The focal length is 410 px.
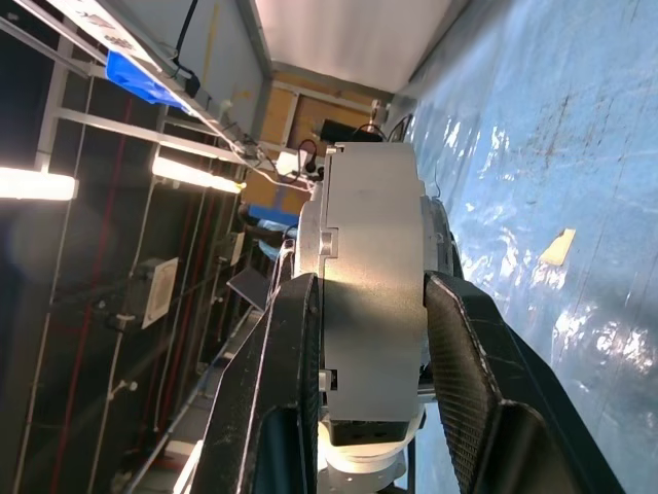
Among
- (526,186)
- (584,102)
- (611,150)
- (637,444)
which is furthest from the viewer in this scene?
(526,186)

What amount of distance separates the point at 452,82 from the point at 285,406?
2.346ft

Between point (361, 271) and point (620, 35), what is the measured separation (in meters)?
0.288

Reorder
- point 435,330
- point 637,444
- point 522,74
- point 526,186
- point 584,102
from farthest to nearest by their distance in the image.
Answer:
point 522,74, point 526,186, point 584,102, point 637,444, point 435,330

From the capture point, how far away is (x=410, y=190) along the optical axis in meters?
0.104

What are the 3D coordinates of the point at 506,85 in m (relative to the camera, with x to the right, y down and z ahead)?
(0.195, -0.176, 0.433)

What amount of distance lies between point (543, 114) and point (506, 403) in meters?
0.347

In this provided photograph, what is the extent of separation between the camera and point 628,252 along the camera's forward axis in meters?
0.208

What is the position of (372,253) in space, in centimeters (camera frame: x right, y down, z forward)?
(1.1, 0.1, 9.6)

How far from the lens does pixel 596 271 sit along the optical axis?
8.85 inches

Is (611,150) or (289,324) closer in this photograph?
(289,324)

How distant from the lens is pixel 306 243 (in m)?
0.114

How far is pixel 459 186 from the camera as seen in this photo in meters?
0.501

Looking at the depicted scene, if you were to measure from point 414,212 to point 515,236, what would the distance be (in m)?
0.260

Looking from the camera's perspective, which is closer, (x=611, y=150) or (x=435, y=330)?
(x=435, y=330)

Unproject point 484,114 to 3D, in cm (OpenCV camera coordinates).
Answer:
(18.9, -16.0, 47.8)

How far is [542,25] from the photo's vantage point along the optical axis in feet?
1.267

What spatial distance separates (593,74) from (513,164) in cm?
9.8

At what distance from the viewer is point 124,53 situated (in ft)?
1.577

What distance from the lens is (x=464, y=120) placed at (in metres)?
0.553

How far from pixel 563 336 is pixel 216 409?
0.235m

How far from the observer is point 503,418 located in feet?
0.198

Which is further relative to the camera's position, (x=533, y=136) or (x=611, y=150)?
(x=533, y=136)
